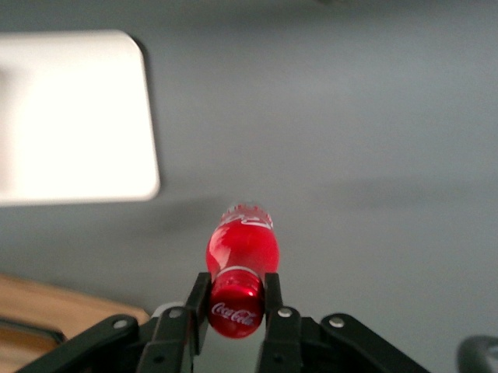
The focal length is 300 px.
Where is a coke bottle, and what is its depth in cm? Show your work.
Position in the image: (243, 246)
Edges: (208, 270), (275, 270)
Apparent span = 275 − 208 = 67 px
Actual span ≈ 4.1 cm
Depth = focal length × actual span ÷ apparent span = 300 × 4.1 ÷ 67 = 18.4 cm
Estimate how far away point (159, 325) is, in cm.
10.2
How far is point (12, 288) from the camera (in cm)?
55.8
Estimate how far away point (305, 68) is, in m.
0.481
